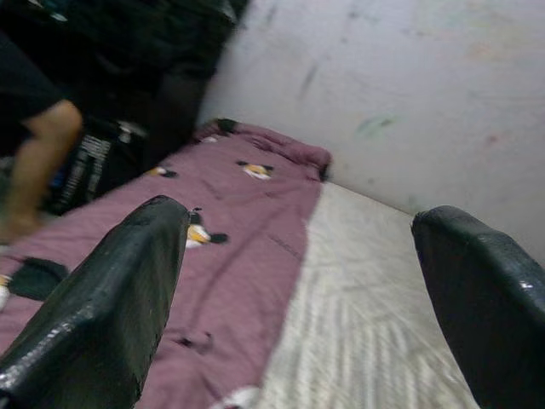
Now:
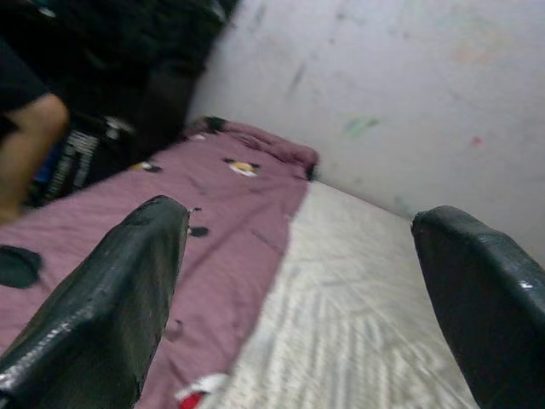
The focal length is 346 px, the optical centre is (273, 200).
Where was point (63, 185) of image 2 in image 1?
[77, 190]
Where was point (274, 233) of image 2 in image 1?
[292, 238]
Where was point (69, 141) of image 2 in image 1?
[82, 146]
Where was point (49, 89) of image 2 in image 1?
[64, 96]
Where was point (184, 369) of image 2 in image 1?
[216, 383]
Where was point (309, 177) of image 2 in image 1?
[322, 178]
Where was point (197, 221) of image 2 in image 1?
[216, 226]
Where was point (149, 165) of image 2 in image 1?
[164, 170]
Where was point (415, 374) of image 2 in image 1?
[442, 382]
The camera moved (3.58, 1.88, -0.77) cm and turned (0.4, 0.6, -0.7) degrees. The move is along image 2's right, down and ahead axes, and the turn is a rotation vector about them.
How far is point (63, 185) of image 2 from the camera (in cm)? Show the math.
Same point in image 1: (77, 190)
Lens distortion: small
With the camera's turn undone = (77, 190) rotated by (-0.4, -0.6, 0.7) degrees = (72, 190)
Parallax in x = 72 - 63 = 9 px, too small to triangulate
Depth by eye ≈ 122.2 cm
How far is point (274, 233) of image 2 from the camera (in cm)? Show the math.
Same point in image 1: (292, 238)
Lens distortion: small
With the camera's turn undone = (292, 238) rotated by (-0.4, -0.6, 0.7) degrees = (288, 241)
Parallax in x = 288 - 274 = 14 px
Pixels from centre = 288 - 273 = 15 px
Depth = (focal length · move right - pixels from centre · move ahead) / parallax = (346 · 3.58 - 15 · (-0.77)) / 14 = (1238.68 - (-11.55)) / 14 = 1250.23 / 14 = 89.3 cm
